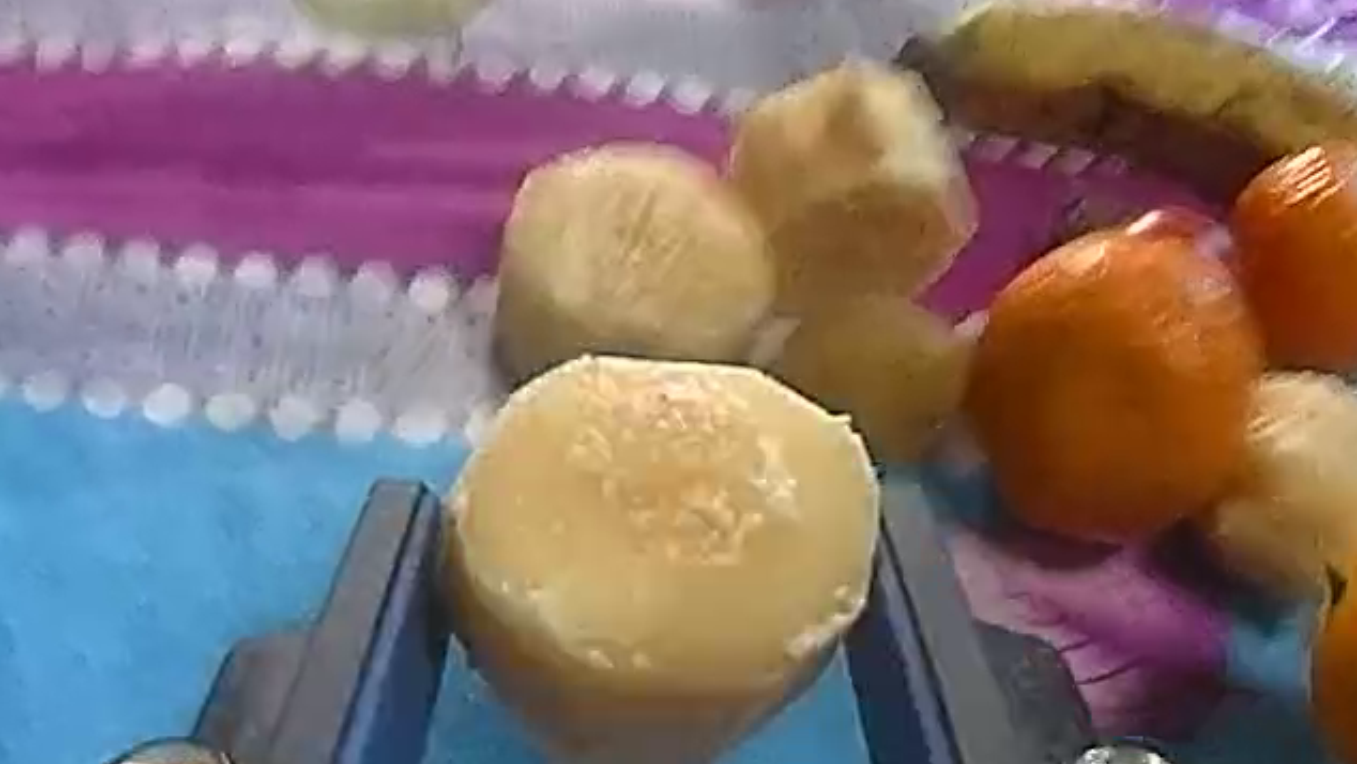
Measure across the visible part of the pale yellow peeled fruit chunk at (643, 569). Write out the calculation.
True size ≈ 3.4 cm
Opposite edges: (446, 569), (872, 569)
Size in pixels = 872 - 446 = 426 px
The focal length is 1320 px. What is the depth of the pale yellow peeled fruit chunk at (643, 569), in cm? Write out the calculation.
Depth = focal length × true size / size in pixels = 1320 × 3.4 / 426 = 10.5 cm
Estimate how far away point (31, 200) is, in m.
0.190
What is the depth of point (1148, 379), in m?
0.165
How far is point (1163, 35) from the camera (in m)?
0.240
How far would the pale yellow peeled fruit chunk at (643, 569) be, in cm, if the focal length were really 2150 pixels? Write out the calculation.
Depth = focal length × true size / size in pixels = 2150 × 3.4 / 426 = 17.2 cm
